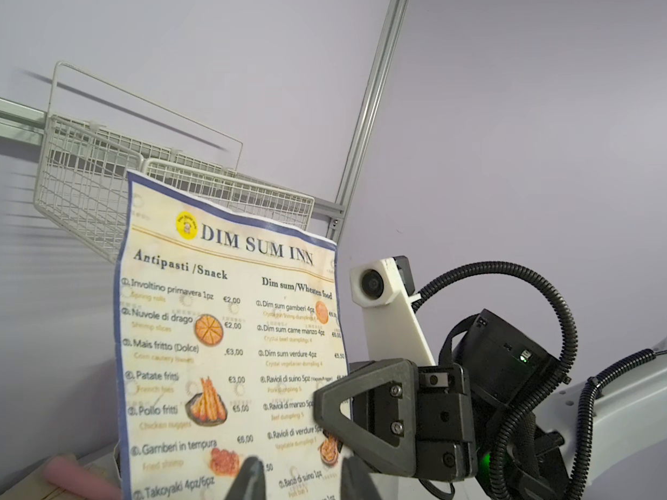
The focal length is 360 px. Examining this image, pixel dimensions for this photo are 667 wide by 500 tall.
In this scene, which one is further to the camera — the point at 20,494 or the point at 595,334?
the point at 595,334

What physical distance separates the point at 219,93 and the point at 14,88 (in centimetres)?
24.5

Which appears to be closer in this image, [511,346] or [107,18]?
[511,346]

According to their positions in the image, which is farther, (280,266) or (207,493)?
(280,266)

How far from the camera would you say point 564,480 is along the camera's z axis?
0.297m

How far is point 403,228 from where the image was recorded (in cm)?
90.0

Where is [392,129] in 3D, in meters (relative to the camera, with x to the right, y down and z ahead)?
(0.139, -0.272, 0.915)

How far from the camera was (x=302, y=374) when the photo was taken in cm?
19.1

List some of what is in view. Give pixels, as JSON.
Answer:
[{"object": "narrow rack", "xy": [169, 176]}]

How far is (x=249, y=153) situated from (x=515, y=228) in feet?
1.867

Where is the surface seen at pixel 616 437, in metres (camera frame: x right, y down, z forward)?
(0.234, 0.148, 0.311)

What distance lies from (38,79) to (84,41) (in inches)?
2.25

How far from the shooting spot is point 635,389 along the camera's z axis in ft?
1.054

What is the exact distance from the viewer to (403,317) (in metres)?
0.272

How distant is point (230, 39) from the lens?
1.637 ft

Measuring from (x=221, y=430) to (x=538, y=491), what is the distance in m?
0.277

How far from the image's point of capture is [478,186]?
0.832 m

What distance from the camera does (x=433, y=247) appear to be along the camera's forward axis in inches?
34.21
